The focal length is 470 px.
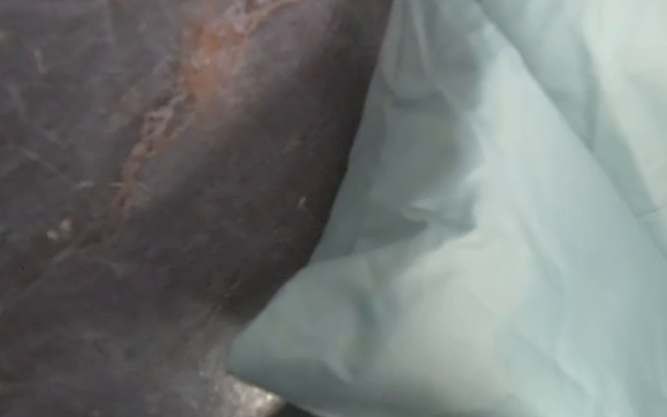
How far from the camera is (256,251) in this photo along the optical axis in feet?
0.322

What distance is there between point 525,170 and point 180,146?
0.212ft

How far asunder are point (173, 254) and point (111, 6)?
4.0 cm

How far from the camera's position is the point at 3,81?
0.255 ft

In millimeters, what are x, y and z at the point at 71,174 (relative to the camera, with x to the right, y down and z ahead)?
(-42, -5, 82)

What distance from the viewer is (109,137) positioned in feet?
0.278

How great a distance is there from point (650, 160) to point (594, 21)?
0.041 metres

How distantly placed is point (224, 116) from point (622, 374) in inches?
4.32

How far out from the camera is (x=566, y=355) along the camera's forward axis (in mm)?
95

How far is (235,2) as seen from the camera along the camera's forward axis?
0.094 m

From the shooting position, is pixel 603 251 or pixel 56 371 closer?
pixel 56 371

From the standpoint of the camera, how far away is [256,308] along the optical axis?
3.88 inches

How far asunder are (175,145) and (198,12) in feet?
0.075

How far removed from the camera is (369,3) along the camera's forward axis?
109 millimetres

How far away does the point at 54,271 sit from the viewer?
0.267 feet

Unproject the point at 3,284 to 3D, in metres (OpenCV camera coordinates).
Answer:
(-0.050, 0.011, 0.078)

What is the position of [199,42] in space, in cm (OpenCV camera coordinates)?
(-2.3, -2.8, 9.1)

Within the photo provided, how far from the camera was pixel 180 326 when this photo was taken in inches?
3.61

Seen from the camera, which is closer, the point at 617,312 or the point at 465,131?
the point at 465,131
